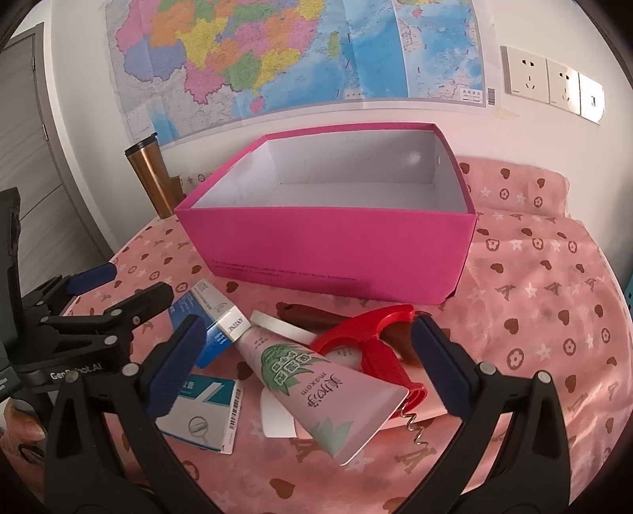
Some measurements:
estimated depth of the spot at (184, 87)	41 cm
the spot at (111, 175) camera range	78 cm
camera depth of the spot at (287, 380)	13 cm
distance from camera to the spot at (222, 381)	17 cm
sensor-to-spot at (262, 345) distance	17 cm
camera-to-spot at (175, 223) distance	46 cm
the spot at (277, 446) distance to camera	14 cm
